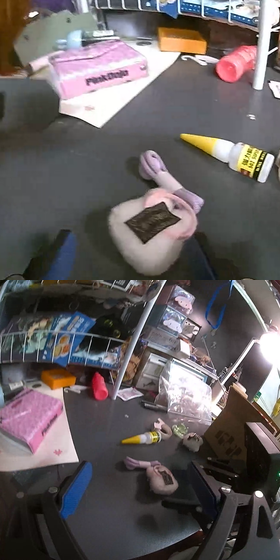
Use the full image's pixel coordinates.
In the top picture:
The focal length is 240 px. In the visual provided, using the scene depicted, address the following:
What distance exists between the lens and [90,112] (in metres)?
0.24

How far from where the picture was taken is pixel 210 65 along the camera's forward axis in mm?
314

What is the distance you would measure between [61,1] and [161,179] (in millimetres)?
498

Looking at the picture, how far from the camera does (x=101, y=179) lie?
179 mm

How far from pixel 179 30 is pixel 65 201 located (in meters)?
0.32

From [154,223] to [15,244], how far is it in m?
0.10

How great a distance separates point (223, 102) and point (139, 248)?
182 millimetres

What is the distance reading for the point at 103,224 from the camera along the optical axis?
5.89 inches

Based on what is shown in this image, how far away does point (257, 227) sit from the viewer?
136 millimetres

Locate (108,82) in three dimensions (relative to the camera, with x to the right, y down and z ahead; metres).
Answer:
(-0.035, -0.067, 0.273)

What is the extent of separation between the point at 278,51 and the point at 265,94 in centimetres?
10.0

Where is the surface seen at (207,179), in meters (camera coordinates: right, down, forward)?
(0.050, 0.028, 0.170)

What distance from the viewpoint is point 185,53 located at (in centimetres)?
34.9

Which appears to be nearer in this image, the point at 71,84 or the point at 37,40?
the point at 71,84

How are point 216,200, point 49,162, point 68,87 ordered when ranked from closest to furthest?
point 216,200 → point 49,162 → point 68,87

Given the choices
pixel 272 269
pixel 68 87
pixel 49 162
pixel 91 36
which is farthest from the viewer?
pixel 91 36

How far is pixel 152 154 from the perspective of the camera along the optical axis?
172 mm

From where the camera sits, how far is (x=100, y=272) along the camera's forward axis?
0.12m

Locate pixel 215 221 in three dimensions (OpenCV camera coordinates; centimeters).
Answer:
(4.9, 5.1, 14.3)

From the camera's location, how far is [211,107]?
237 mm

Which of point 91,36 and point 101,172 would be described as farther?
point 91,36

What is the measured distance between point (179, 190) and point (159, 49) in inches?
10.47
